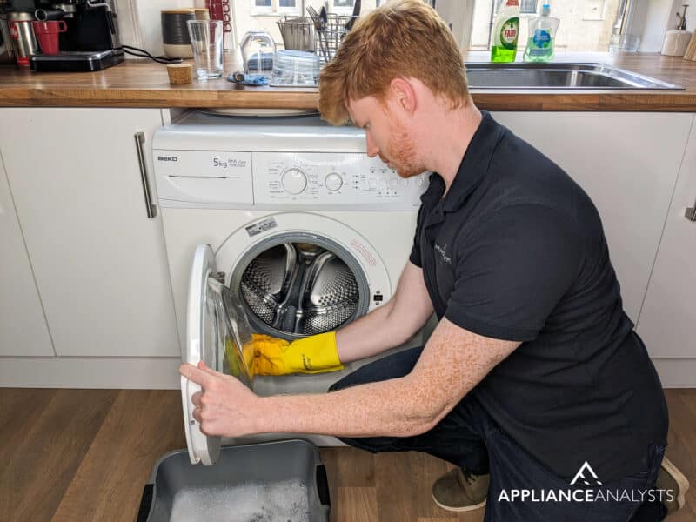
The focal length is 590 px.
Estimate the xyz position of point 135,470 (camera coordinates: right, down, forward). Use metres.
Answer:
(-0.59, 0.58, 1.62)

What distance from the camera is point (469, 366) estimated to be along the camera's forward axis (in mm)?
905

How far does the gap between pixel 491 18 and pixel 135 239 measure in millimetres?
1640

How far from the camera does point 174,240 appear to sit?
1487 millimetres

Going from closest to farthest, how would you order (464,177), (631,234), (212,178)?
(464,177), (212,178), (631,234)

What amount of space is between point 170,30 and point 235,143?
2.77 feet

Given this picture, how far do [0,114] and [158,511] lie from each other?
1.07 meters

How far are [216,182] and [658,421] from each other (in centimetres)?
106

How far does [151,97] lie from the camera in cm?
146

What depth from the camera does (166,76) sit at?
66.7 inches

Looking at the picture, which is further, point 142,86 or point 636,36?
point 636,36

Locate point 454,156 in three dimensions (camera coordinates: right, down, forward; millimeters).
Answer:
(182, -179, 1003)

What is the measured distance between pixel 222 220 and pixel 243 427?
62 cm

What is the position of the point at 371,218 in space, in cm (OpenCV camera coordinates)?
(6, -10, 143)

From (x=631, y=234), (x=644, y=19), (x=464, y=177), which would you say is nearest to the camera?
(x=464, y=177)

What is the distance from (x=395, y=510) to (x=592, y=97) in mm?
1174

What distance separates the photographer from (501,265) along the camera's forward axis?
2.78 ft

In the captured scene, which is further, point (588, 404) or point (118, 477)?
point (118, 477)

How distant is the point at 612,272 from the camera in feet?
3.37

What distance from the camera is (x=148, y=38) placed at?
207cm

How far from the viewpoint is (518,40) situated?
209 centimetres

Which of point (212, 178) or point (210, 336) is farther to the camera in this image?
point (212, 178)

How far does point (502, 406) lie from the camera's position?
3.72 ft
